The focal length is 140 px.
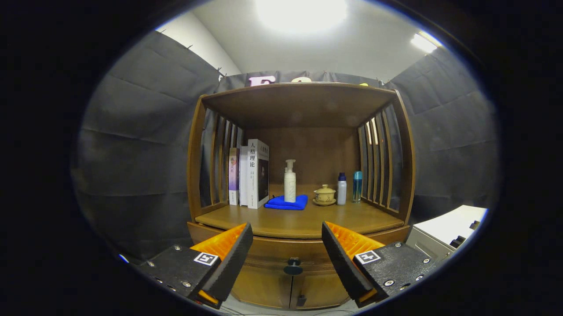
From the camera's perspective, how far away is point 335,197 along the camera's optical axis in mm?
511

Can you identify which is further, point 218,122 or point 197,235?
point 218,122

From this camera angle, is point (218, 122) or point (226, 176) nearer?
point (218, 122)

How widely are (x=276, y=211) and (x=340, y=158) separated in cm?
37.4

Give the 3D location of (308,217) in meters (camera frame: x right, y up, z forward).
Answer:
(0.065, -0.174, 0.373)

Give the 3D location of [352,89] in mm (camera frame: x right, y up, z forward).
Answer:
(168, 212, 285)

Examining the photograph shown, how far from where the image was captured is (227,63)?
153.1 centimetres

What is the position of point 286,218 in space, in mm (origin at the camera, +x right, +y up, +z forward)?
(5, -174, 370)

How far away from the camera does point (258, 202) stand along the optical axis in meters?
0.465

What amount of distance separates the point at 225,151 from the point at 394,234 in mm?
582

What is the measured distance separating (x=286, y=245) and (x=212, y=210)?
0.272m

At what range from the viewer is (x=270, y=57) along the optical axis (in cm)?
170.8

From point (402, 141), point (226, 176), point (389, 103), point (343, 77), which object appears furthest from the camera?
point (343, 77)

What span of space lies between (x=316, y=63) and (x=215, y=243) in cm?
269.7

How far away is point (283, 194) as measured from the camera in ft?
2.004

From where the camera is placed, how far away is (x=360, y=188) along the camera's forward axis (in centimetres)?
49.1

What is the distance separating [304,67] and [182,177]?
8.350ft

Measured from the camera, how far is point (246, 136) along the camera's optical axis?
65.1 cm

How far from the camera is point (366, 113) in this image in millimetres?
414

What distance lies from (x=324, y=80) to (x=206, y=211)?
5.006 ft

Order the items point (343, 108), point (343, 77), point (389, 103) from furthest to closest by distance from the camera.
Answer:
point (343, 77), point (343, 108), point (389, 103)

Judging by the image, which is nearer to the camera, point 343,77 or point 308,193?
point 308,193

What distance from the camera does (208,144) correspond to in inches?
40.79
